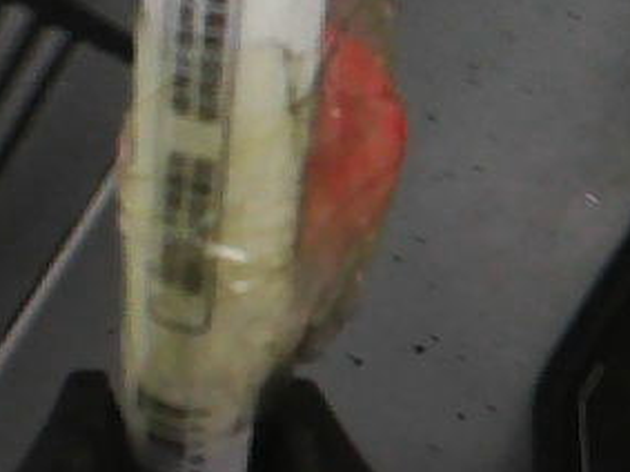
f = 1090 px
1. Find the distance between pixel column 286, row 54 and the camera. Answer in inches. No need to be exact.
3 in.
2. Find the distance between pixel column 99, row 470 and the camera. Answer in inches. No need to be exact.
4 in.
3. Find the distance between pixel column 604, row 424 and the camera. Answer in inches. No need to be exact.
36 in.
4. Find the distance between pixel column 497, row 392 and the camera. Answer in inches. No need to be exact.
39 in.
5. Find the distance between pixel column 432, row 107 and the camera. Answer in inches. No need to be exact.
39 in.
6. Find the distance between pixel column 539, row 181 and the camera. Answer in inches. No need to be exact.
39 in.
